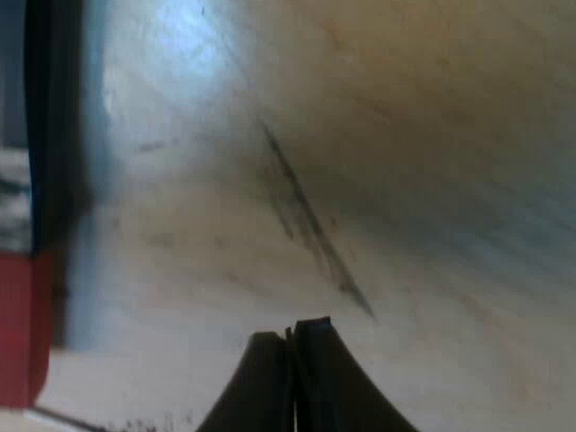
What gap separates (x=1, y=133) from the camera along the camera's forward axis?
15.3 centimetres

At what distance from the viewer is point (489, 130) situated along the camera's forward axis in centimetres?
17.4

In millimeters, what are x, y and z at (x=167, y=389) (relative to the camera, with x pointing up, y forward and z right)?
(-56, 206, -39)

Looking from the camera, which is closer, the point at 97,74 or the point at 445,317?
the point at 97,74

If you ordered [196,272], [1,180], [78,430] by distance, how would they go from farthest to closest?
[78,430]
[196,272]
[1,180]

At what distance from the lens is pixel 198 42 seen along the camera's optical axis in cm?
16.7

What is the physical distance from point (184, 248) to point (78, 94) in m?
0.05

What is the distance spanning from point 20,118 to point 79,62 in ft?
0.09

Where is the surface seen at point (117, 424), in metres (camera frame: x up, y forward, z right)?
(-0.068, 0.211, -0.056)

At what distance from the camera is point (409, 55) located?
16.7cm

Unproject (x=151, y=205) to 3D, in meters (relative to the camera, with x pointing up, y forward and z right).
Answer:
(0.003, 0.183, -0.039)

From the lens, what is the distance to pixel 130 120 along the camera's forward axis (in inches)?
6.86

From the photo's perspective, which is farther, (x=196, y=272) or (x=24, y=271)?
(x=196, y=272)

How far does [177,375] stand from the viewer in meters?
0.20

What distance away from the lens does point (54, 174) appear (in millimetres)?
168

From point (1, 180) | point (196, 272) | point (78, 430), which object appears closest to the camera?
point (1, 180)

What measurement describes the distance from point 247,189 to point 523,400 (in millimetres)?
112

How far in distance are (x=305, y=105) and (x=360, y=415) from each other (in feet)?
0.34

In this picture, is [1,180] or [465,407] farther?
[465,407]

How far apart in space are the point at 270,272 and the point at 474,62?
8.1cm

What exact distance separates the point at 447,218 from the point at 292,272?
47 mm

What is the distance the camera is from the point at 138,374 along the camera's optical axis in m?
0.20

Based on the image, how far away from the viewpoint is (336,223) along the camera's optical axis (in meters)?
0.18
